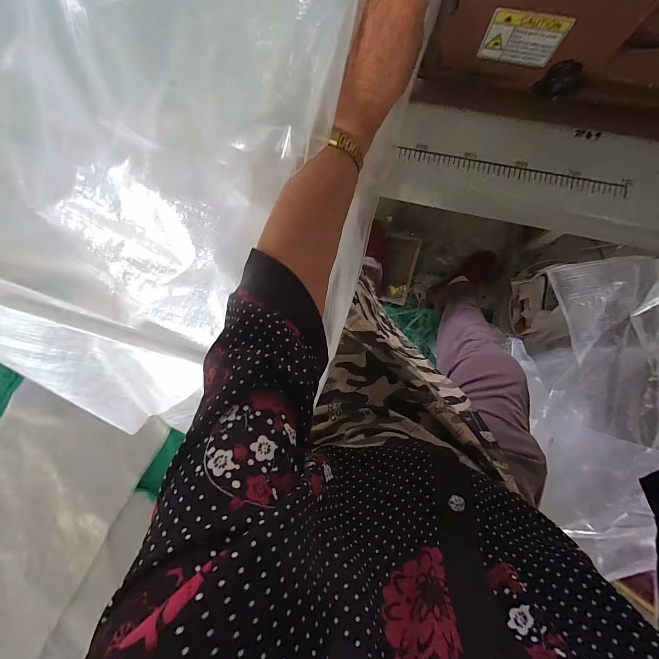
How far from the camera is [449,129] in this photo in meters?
0.333

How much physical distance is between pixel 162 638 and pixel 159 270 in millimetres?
274

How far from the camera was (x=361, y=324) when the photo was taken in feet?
1.579

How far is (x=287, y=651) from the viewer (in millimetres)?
127

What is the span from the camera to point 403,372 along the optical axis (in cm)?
45.7

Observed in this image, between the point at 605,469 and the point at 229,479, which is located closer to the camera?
the point at 229,479

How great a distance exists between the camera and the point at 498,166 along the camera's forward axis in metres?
0.306

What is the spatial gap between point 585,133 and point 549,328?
2.096ft

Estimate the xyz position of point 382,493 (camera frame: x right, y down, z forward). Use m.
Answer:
(0.043, 0.136, 0.244)

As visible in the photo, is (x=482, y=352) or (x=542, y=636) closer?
(x=542, y=636)

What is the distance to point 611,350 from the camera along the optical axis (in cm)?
60.4

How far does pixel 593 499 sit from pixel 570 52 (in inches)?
25.43

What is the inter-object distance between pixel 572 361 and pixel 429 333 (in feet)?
1.199

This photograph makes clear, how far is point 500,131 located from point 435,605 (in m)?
0.425

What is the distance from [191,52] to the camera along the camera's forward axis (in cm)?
25.2

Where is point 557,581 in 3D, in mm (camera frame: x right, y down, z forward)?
(159, 176, 206)

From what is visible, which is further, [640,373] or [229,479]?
[640,373]

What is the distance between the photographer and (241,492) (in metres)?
0.150

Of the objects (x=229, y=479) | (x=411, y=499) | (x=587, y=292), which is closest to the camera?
(x=229, y=479)

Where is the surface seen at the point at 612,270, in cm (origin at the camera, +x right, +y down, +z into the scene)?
(51.1, -10.7, 53.3)

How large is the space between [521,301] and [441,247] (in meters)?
0.299

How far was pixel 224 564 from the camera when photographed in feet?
0.394

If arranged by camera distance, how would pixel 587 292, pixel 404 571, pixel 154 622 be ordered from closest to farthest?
pixel 154 622 < pixel 404 571 < pixel 587 292
